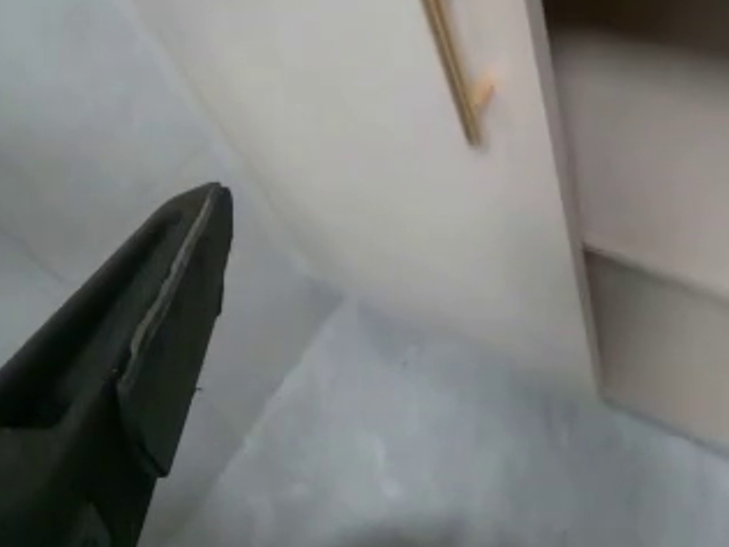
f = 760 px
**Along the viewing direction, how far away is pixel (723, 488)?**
84.6 cm

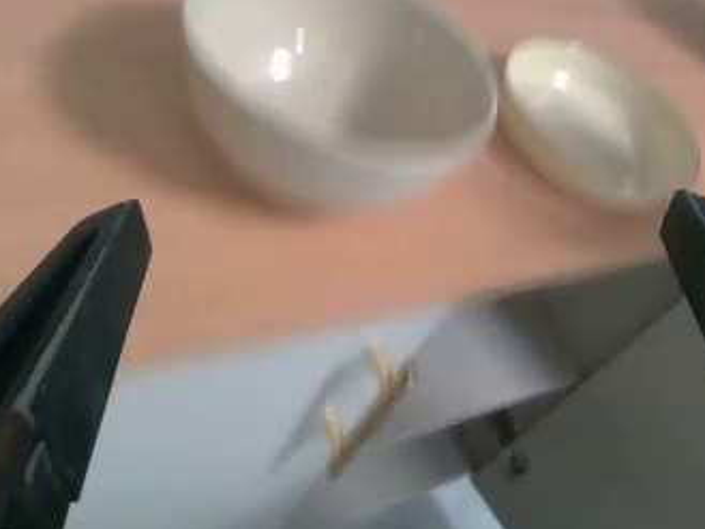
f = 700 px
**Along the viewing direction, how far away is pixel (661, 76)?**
58.6 cm

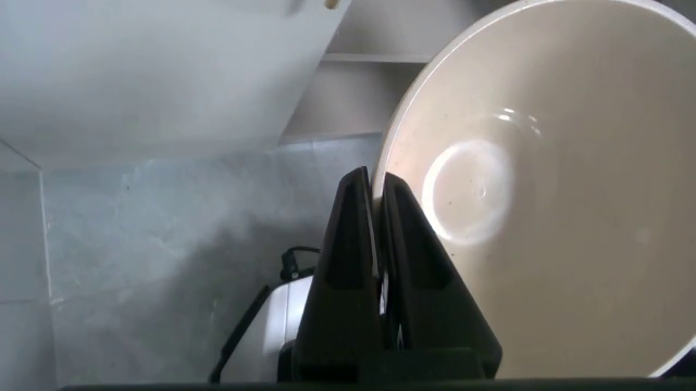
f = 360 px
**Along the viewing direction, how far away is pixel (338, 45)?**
50.0 cm

